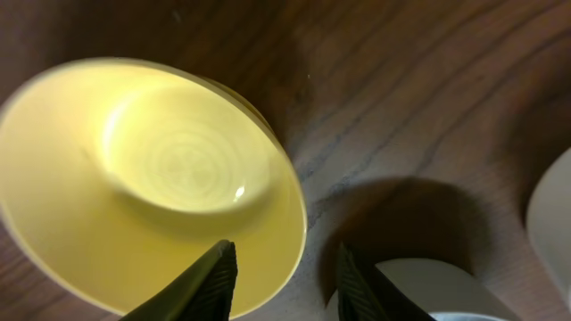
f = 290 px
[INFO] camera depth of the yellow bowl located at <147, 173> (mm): 152
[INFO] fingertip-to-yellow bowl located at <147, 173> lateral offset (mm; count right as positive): -71
